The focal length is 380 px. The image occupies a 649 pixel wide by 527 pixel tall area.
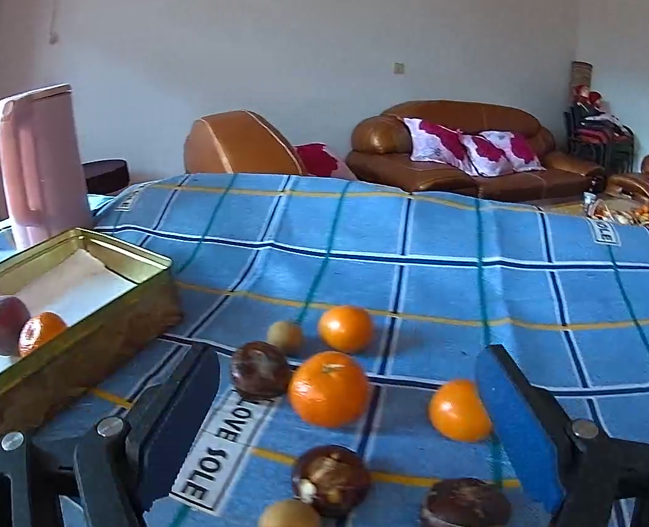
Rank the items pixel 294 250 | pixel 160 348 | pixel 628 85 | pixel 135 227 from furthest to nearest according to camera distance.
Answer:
pixel 628 85 > pixel 135 227 > pixel 294 250 > pixel 160 348

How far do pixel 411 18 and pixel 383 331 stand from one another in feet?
9.97

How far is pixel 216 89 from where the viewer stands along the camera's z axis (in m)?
2.28

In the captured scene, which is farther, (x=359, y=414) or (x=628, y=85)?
(x=628, y=85)

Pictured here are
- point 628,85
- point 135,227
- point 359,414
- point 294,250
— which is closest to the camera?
point 359,414

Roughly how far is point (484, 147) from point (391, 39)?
3.639 feet

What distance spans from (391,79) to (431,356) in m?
2.87

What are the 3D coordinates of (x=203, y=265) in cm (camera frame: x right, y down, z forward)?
(-13.2, 0.3, 40.2)

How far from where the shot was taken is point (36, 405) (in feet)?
0.62

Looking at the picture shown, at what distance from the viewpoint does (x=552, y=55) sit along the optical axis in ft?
10.27

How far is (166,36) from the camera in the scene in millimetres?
1991

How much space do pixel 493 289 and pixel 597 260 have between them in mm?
131

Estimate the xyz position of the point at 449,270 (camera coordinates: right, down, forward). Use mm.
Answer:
(122, 8, 358)

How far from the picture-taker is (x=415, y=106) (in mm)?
2662

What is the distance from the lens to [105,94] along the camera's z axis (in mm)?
1999

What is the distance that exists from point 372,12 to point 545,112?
88.63 inches

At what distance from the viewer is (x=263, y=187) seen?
1.538 ft

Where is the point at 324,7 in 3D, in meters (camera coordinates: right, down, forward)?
(-0.024, -1.820, 2.263)

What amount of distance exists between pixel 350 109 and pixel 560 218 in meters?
2.55

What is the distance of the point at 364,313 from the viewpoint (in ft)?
0.90

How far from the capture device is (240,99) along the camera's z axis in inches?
93.31

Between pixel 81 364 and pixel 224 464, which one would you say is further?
pixel 81 364

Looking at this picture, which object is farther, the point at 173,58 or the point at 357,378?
the point at 173,58
